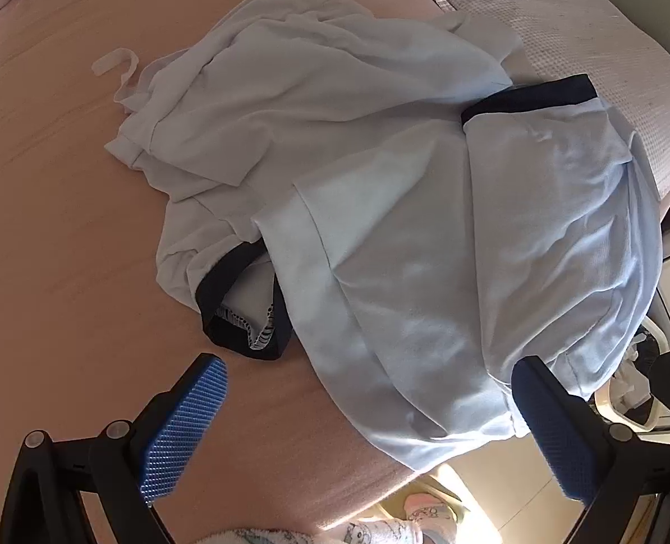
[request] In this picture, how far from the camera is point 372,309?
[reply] 0.160 m
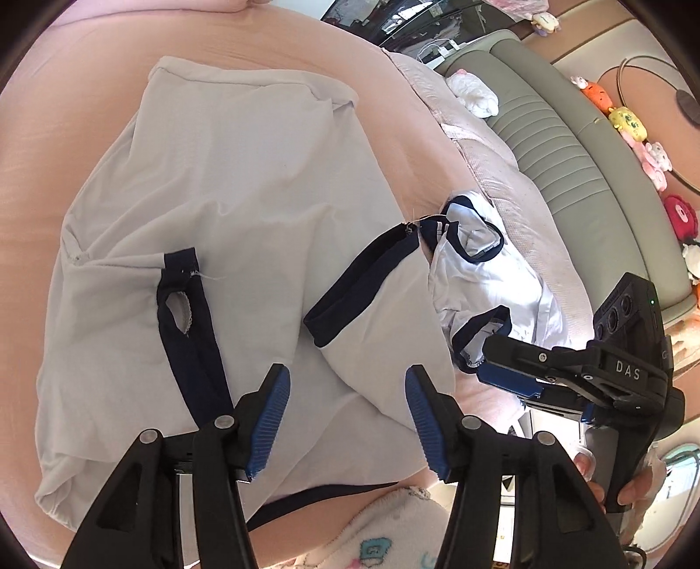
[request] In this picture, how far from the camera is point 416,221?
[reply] 0.328 m
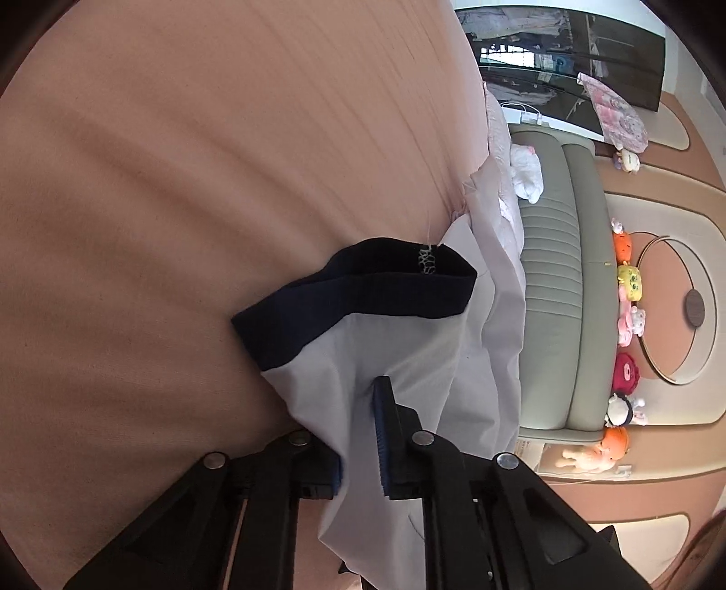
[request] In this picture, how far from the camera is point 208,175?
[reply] 0.063 m
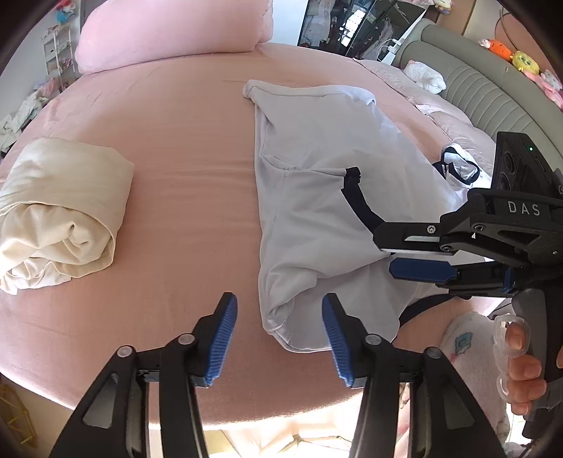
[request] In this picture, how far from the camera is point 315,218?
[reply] 0.181 m
